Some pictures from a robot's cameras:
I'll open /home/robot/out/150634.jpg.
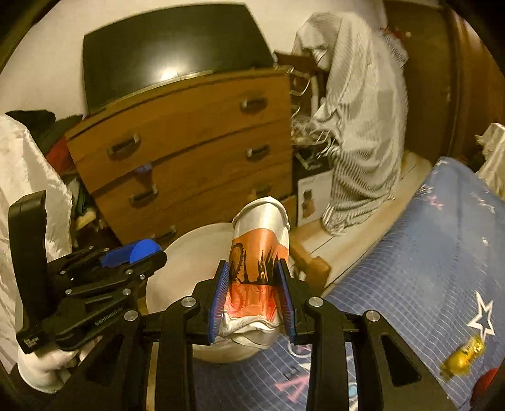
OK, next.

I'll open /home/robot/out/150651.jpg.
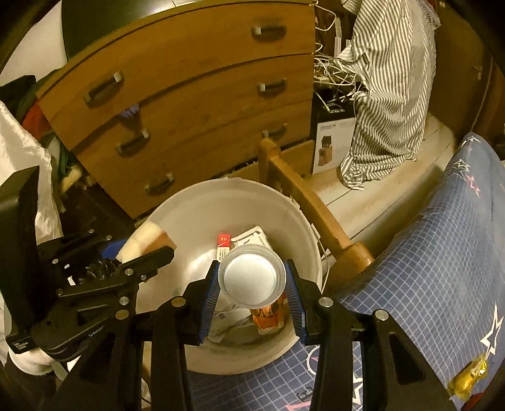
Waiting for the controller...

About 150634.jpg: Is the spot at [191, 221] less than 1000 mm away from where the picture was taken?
Yes.
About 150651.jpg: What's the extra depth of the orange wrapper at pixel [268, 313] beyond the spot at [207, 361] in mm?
84 mm.
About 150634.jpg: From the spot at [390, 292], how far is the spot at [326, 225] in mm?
776 mm.
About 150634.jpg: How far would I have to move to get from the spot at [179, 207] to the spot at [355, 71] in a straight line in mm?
1144 mm.
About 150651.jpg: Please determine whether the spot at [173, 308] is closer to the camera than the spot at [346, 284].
Yes.
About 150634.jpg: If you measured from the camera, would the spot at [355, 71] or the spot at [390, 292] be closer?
The spot at [390, 292].
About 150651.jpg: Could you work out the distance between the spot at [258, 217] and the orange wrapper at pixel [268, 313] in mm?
144 mm.
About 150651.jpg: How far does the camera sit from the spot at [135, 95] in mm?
324 mm.
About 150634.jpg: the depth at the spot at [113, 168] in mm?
449 mm.
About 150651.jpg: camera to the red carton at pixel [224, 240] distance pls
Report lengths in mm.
333 mm.
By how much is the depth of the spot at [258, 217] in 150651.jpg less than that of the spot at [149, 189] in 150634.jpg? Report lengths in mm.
270 mm.
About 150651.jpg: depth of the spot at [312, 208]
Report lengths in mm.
255 mm.
